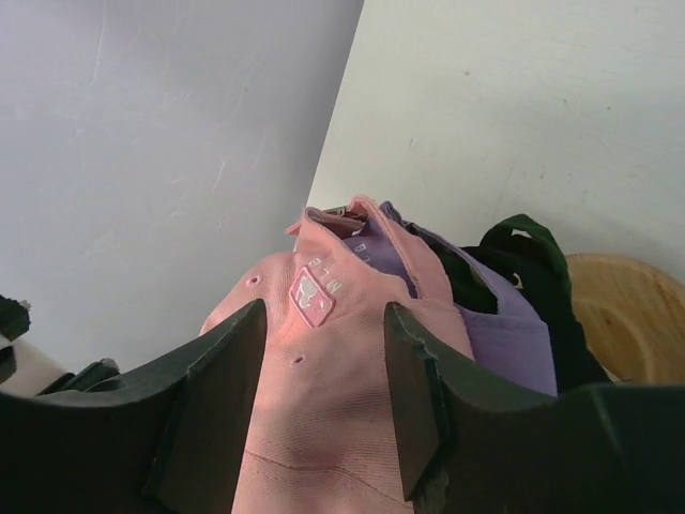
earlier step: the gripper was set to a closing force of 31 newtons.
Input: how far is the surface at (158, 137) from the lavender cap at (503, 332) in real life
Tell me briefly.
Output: Just about 0.615 meters.
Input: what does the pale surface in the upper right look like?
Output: it's a plain off-white surface with a few small specks and marks.
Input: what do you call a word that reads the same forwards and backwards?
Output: a palindrome
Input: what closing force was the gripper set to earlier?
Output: it was set to 31 newtons.
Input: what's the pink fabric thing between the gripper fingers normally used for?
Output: wearing on your head
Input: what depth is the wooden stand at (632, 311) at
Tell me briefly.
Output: Depth: 0.268 meters.
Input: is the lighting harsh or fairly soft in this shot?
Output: the lighting is fairly soft and a bit dim.
